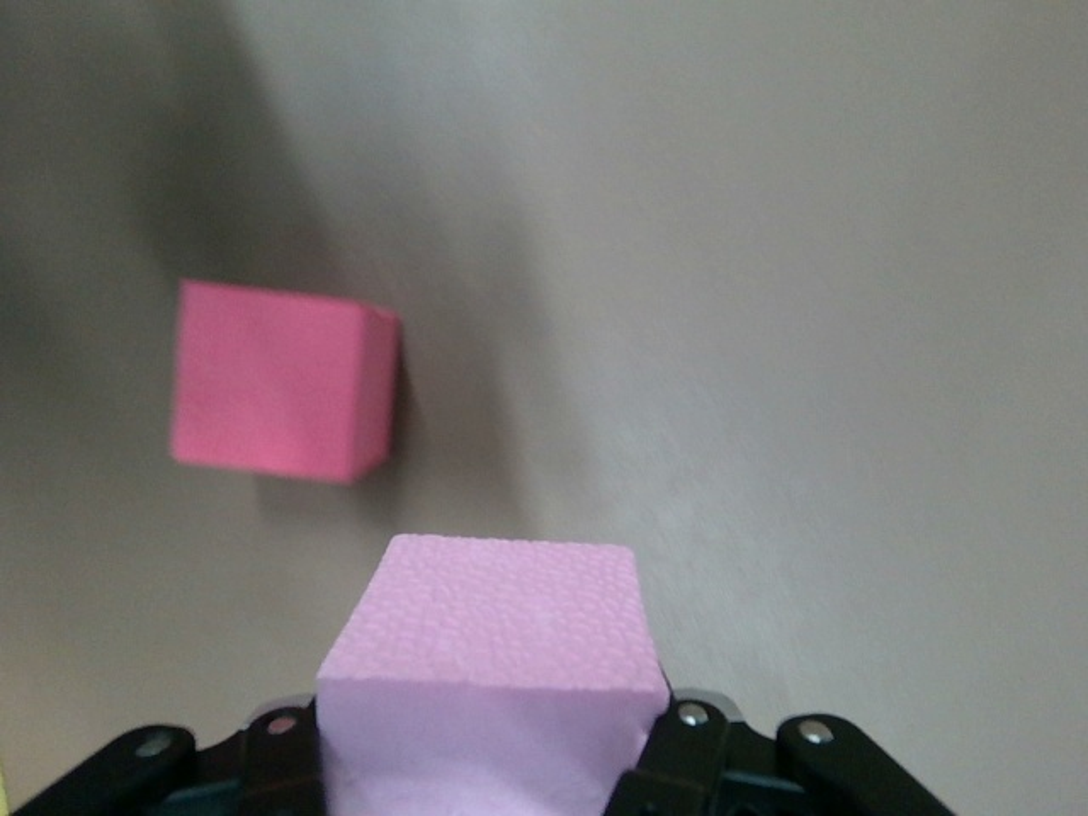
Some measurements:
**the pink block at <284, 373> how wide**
About 75 millimeters.

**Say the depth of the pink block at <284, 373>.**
About 215 millimeters.

